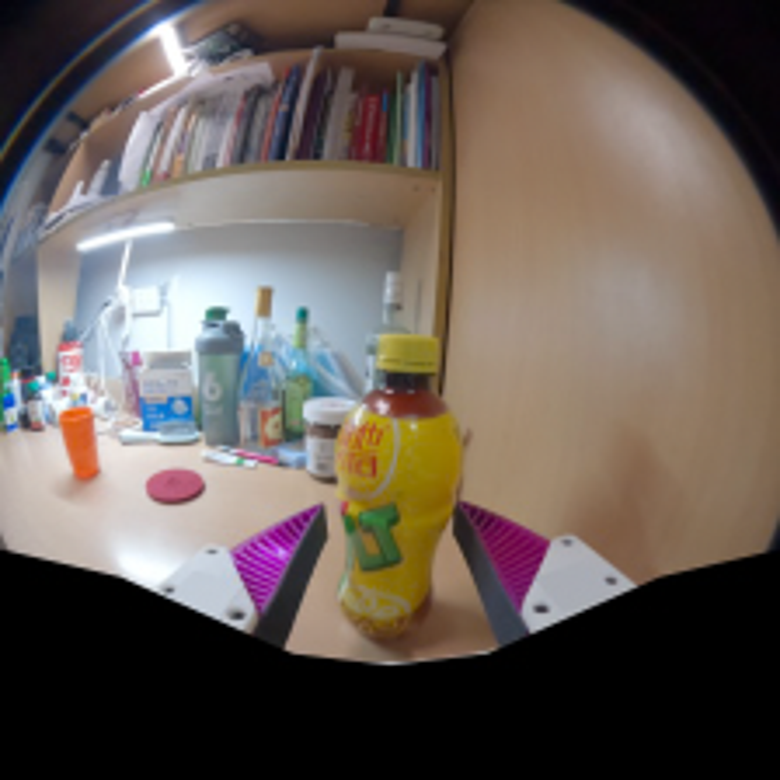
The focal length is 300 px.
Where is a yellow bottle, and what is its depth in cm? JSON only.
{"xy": [395, 489], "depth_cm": 12.9}
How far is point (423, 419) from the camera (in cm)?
13.6
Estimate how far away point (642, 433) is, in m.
0.127
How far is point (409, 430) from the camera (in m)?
0.132
